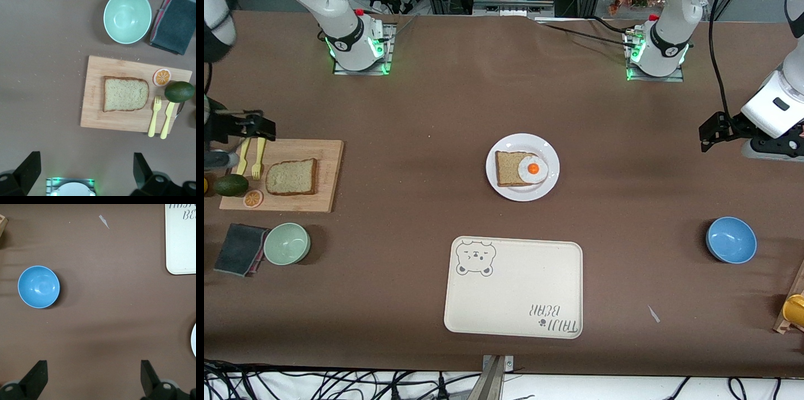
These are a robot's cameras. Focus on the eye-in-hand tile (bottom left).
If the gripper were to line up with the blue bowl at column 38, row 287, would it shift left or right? left
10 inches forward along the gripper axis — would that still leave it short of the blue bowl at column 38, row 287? yes
